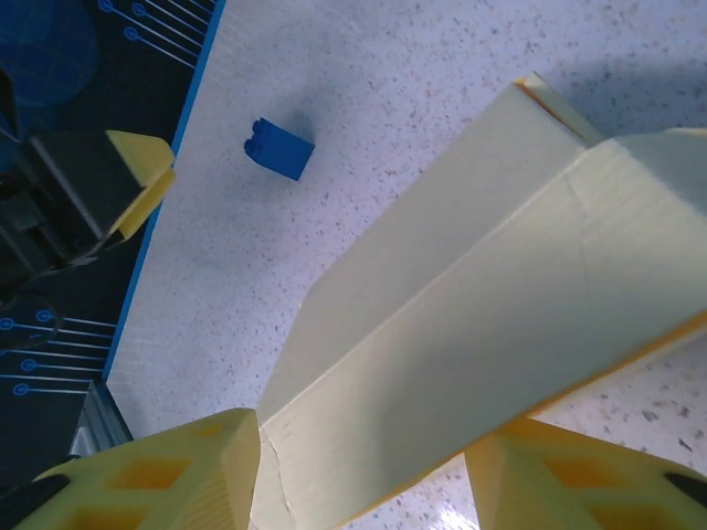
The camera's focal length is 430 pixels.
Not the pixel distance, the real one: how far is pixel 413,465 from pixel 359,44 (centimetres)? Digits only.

32.4

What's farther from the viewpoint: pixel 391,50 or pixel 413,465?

pixel 391,50

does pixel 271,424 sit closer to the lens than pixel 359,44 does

yes

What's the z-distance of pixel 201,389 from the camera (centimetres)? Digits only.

39.0

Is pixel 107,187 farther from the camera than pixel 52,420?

no

